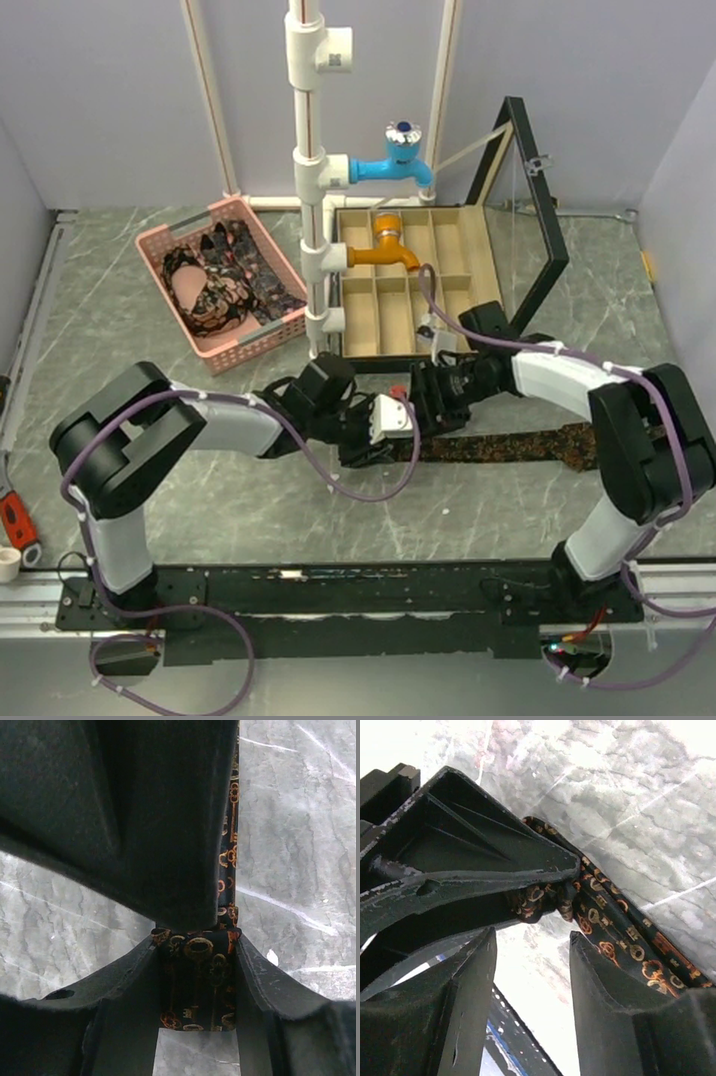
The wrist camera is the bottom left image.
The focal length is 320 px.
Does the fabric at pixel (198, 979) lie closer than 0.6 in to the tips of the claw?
No
